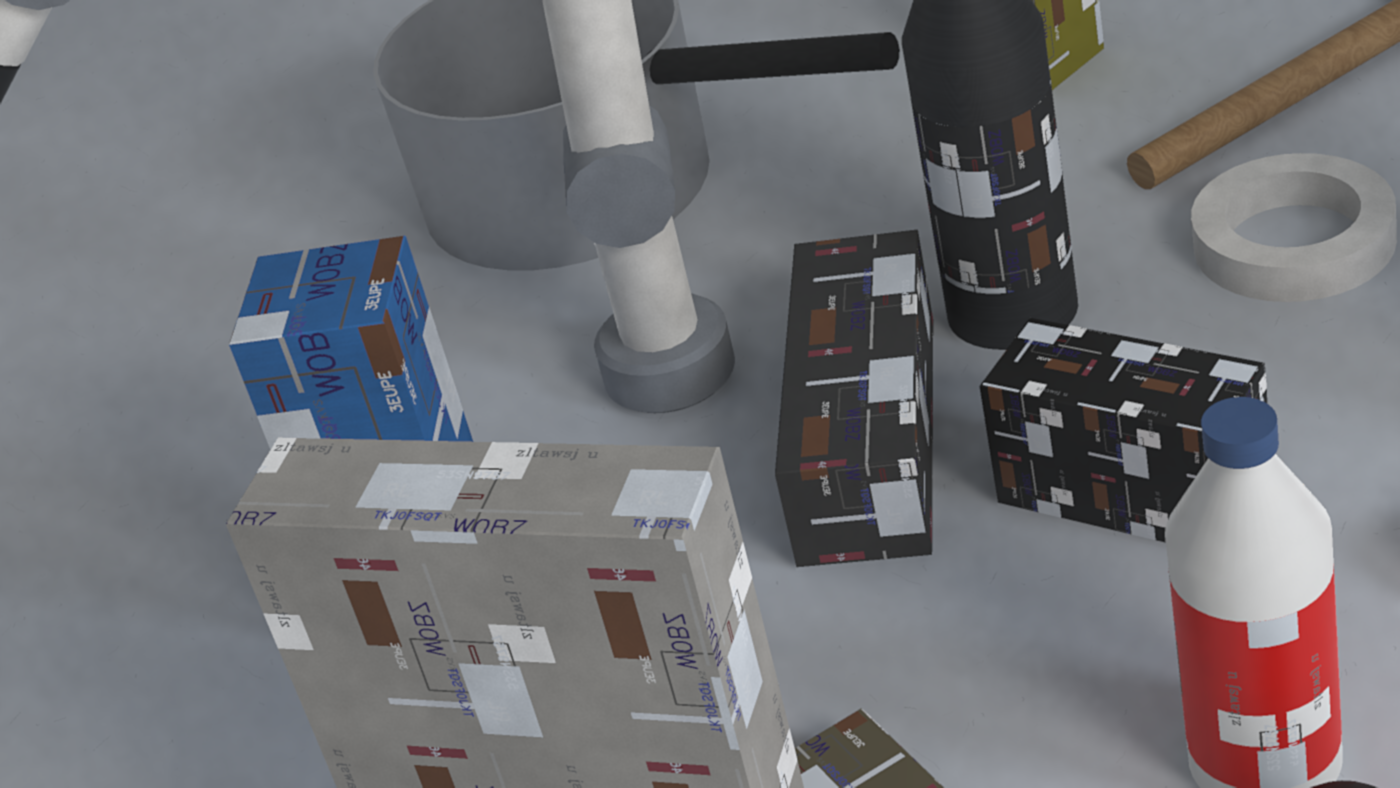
closer: the surface at (54, 297) or the box at (1104, 423) = box at (1104, 423)
the bottle at (1254, 612) camera range (centimeters) = 98
the surface at (1358, 531) z-depth (centimeters) = 118
the surface at (1072, 313) distance from lens (centimeters) = 136
the surface at (1025, 408) range from camera (centimeters) = 120
